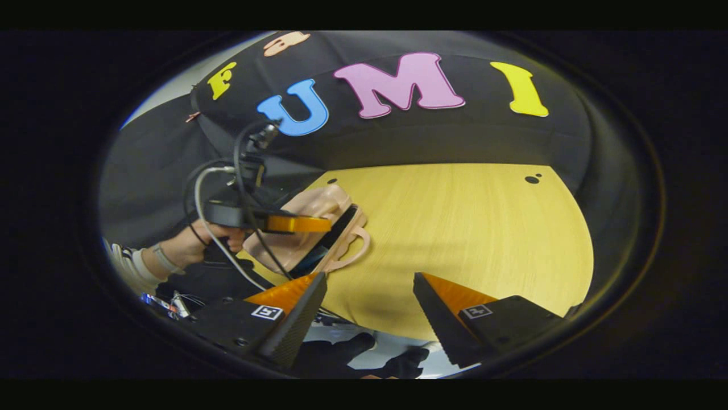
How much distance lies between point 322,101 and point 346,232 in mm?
579

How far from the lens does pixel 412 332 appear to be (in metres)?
0.236

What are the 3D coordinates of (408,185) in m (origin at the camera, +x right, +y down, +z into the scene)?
(0.155, -0.134, 0.591)

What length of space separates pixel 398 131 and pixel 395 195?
282mm

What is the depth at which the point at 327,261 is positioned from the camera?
1.269 feet

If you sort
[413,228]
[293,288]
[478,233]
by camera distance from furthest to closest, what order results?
[413,228] > [478,233] > [293,288]

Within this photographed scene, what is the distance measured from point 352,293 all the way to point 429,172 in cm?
54.5

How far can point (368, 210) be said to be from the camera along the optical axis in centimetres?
55.9

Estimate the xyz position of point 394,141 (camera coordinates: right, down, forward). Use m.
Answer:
(0.120, -0.345, 0.609)

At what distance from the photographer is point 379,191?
0.622 meters

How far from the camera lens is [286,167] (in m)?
0.780

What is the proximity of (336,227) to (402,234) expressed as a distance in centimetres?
17.1

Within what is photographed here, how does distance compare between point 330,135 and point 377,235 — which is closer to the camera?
point 377,235

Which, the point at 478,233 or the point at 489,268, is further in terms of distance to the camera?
the point at 478,233

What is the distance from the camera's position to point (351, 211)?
47.9 cm

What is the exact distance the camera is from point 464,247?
0.335 m

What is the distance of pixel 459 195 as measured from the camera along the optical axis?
18.29 inches

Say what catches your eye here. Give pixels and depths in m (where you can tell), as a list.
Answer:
- table (483,238): 0.328 m
- cable (198,199)
- suitcase (297,244): 0.317 m
